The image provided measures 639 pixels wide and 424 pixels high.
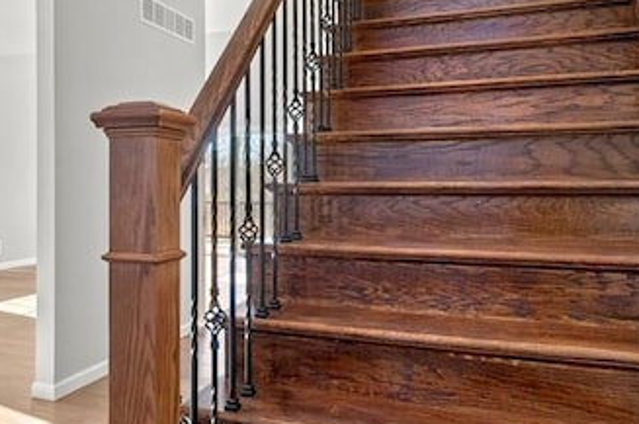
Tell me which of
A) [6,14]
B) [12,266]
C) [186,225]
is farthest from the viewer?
[12,266]

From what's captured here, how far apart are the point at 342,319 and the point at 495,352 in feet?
1.20

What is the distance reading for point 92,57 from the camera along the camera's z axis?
10.7 feet

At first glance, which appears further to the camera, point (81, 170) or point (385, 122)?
point (81, 170)

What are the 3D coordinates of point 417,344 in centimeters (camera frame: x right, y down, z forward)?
(22, 31, 158)

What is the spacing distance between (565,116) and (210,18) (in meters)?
4.26

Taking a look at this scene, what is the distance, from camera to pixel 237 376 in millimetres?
1739

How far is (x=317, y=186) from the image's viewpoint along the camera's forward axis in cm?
208

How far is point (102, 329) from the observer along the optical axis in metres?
3.37

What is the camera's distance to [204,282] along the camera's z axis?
15.9 feet

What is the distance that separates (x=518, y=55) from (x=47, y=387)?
8.12 ft

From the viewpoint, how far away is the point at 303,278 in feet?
6.32

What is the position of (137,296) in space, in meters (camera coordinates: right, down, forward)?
(-0.34, 0.16, 1.20)

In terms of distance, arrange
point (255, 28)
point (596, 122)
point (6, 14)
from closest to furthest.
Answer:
1. point (255, 28)
2. point (596, 122)
3. point (6, 14)

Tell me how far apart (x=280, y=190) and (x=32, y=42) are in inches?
216

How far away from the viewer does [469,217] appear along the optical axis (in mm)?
2005

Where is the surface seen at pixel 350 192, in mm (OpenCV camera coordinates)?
(87, -61, 2060)

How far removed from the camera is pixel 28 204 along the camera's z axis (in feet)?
25.4

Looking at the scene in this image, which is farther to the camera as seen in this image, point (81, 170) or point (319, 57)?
point (81, 170)

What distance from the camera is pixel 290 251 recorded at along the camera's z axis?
1899 mm

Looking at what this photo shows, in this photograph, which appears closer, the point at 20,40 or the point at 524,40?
the point at 524,40

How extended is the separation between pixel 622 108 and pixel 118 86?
2429 millimetres

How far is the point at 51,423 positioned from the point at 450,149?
1.97 metres
